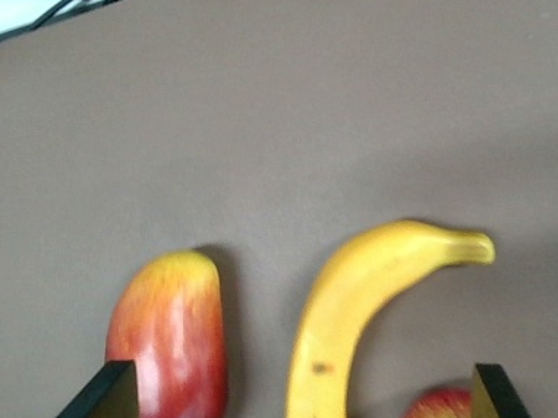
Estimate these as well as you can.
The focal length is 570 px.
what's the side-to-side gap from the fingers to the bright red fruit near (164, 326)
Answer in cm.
Left: 8.0 centimeters.

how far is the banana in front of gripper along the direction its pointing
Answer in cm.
13.8 centimeters.

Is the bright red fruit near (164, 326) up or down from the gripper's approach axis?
Down.

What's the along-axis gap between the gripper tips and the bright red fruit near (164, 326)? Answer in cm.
12.4 centimeters.

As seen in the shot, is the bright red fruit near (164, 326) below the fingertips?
No.

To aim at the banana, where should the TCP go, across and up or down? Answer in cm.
Right: 3.7 centimeters; up: 0.9 centimeters.

